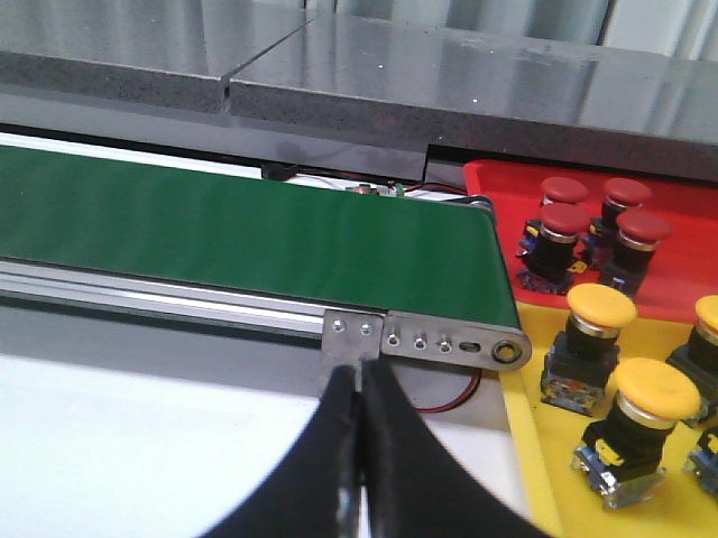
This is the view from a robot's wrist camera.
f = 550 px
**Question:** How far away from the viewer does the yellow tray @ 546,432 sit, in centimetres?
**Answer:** Around 33.1 cm.

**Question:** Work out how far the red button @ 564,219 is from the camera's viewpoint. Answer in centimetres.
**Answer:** It's about 40.0 cm away.

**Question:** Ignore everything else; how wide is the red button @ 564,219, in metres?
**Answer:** 0.034 m

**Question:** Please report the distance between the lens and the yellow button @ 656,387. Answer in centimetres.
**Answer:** Roughly 27.2 cm from the viewpoint.

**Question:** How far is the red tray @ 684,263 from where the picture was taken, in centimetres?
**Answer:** Close to 51.0 cm.

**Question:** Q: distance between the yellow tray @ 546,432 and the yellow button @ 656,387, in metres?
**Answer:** 0.079 m or so.

